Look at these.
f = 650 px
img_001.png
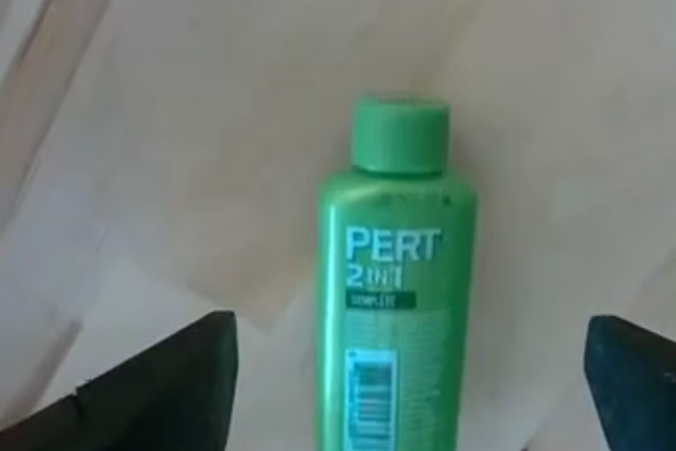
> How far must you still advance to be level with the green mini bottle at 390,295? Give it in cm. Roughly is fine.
4 centimeters
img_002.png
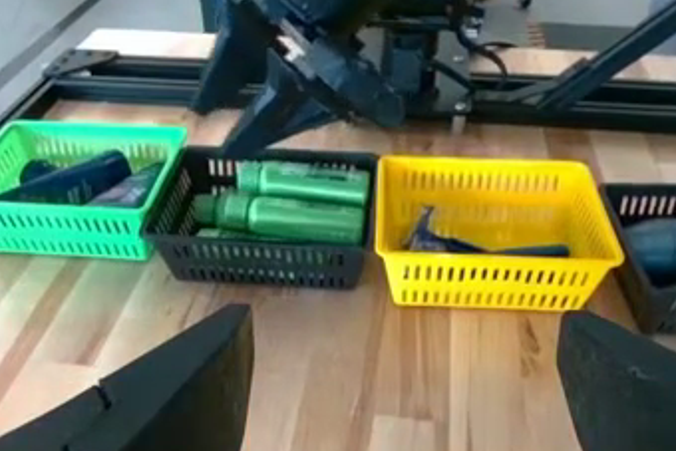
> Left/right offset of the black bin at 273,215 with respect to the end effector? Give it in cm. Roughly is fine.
left: 6 centimeters
